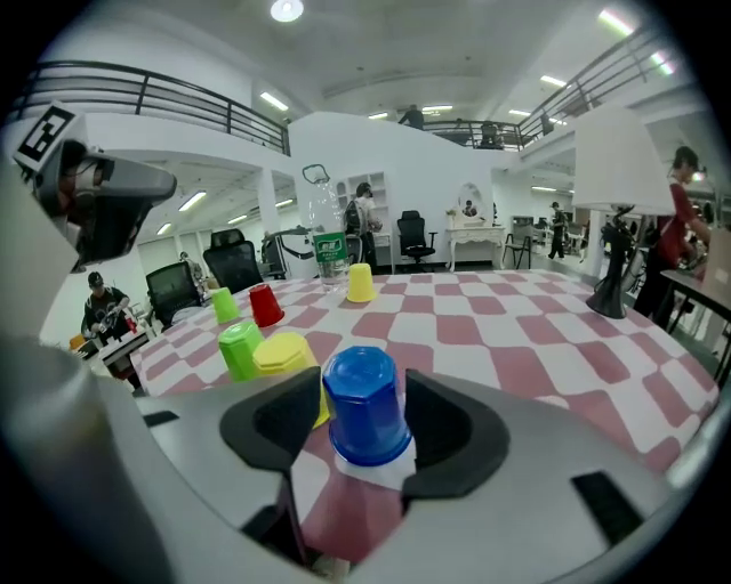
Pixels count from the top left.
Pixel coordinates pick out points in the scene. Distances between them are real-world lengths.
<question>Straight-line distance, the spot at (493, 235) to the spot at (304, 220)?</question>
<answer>3.74 m</answer>
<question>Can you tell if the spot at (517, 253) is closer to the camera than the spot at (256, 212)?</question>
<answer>Yes</answer>
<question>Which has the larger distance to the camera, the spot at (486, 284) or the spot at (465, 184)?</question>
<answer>The spot at (465, 184)</answer>
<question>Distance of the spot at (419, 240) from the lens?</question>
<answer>3.03 m</answer>
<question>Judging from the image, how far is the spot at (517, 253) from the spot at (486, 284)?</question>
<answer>3.85 m</answer>
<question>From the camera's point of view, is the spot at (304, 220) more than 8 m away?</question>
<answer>No</answer>
